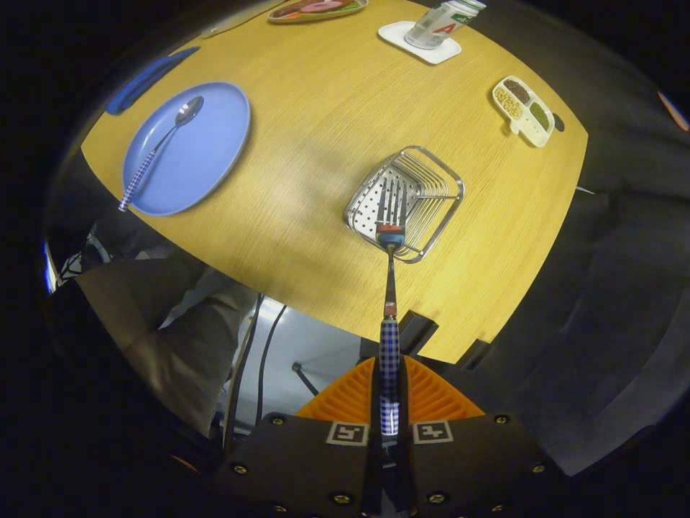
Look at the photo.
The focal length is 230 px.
Between the point at (433, 320) and the plate at (213, 155), the object deeper in the scene is the point at (433, 320).
In this image, the depth of the point at (428, 265) is roughly thirty-one centimetres.
Straight-line distance, the point at (200, 215) to the plate at (213, 155): nine centimetres.
In this image, the depth of the point at (197, 235) is roughly twenty-seven centimetres.
The point at (260, 338) and the point at (428, 265) are one hundred two centimetres apart.
From the lens, the point at (252, 280) is about twenty-nine centimetres away.
